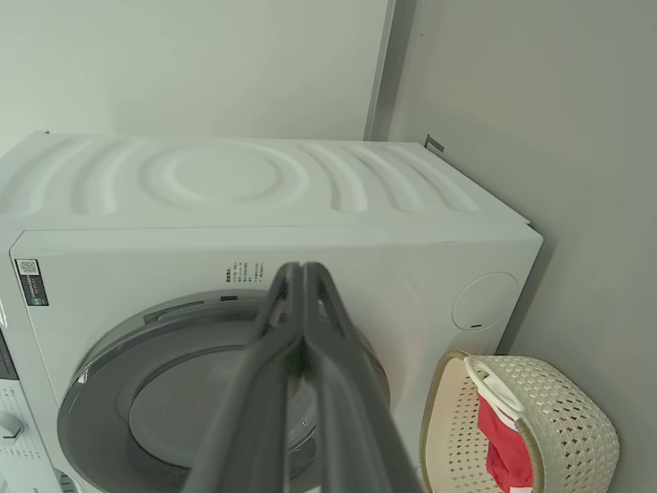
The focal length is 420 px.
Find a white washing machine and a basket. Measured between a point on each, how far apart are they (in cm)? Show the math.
White washing machine: pixel (94, 262), depth ≈ 47.2 cm
Basket: pixel (564, 427), depth ≈ 44.2 cm
Difference in the image plane ≈ 55.1 cm
Depth difference = 47.2 - 44.2 = 3.0 cm
Total distance = sqrt(difference in the image plane^2 + depth difference^2) = sqrt(55.1^2 + 3.0^2) = 55.2 cm
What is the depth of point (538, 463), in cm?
43.2
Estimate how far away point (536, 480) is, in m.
0.437
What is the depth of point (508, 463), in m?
0.518
